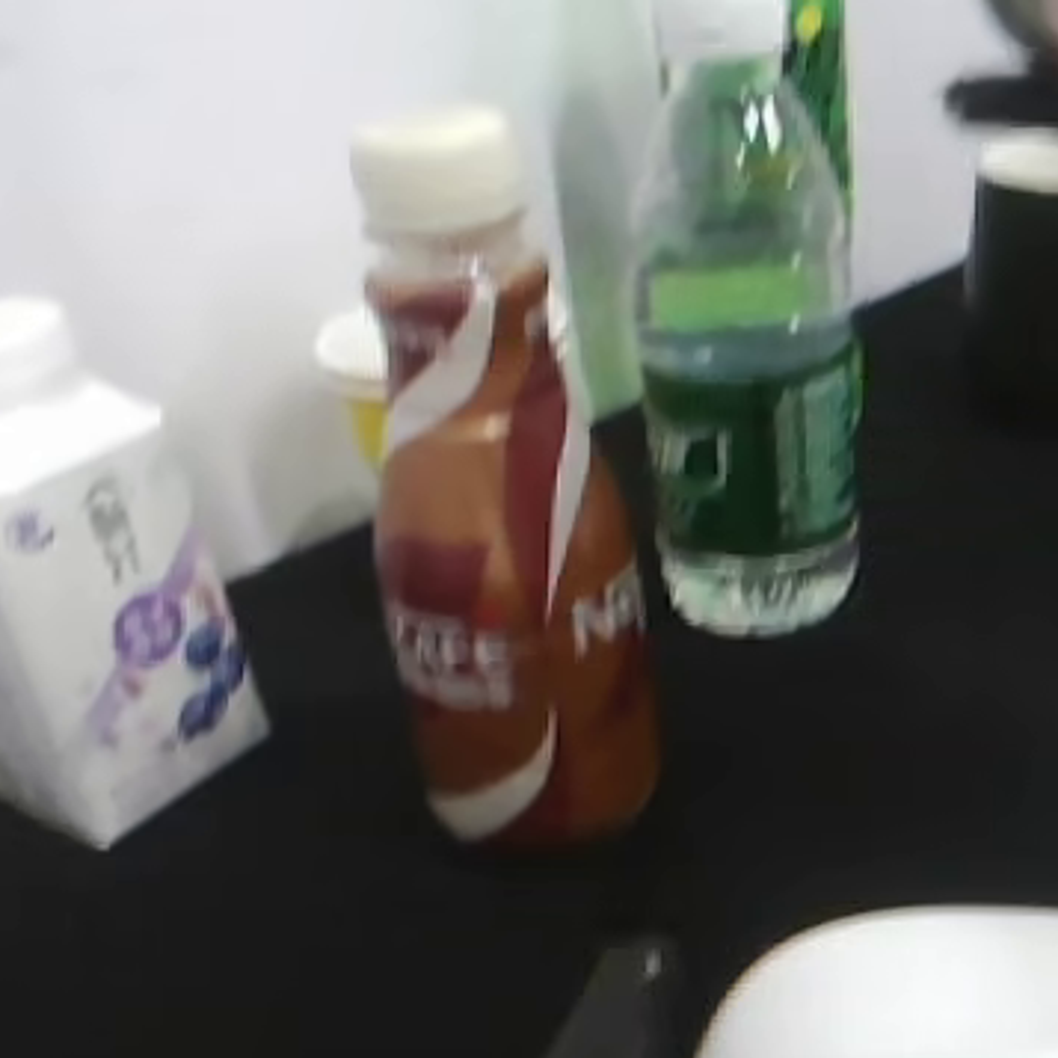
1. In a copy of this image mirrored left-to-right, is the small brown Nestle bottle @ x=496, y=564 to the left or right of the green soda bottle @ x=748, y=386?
Right.
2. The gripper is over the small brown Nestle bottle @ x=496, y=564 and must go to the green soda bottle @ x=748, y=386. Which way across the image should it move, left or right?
Right.
